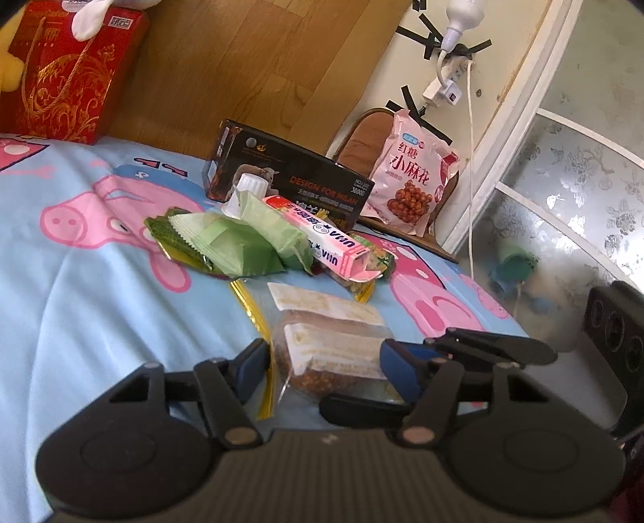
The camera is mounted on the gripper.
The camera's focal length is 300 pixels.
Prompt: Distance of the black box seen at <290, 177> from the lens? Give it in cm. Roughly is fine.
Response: Depth: 32cm.

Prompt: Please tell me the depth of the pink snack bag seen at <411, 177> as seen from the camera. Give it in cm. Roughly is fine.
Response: It's 54cm away.

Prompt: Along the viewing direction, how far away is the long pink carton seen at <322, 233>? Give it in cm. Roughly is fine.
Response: The camera is 24cm from the long pink carton seen at <322, 233>.

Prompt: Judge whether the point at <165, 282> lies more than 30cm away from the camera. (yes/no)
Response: No.

